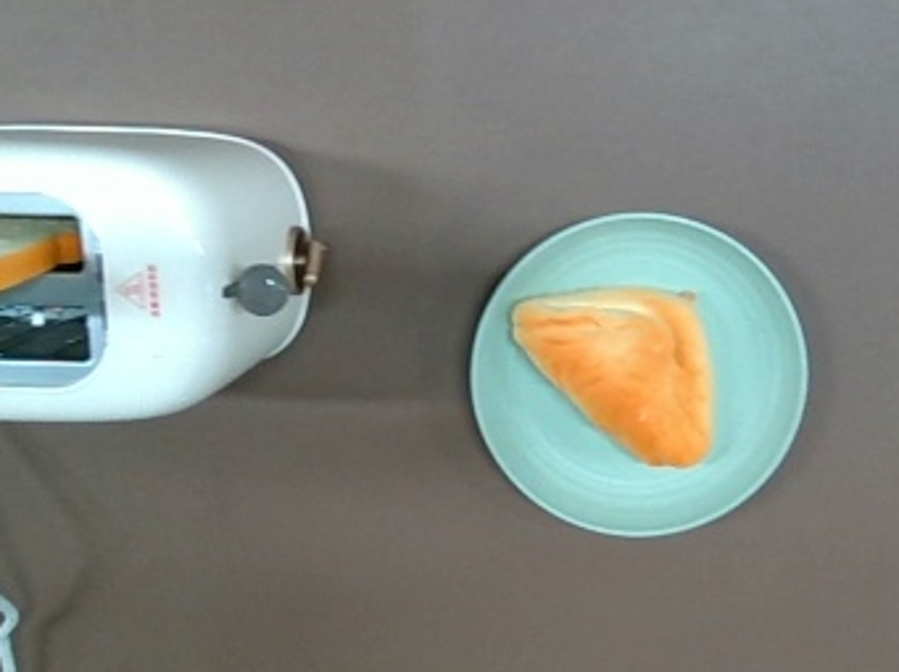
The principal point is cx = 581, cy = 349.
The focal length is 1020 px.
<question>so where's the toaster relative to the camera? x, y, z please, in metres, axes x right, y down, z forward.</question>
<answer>(-0.175, -0.031, 0.456)</answer>
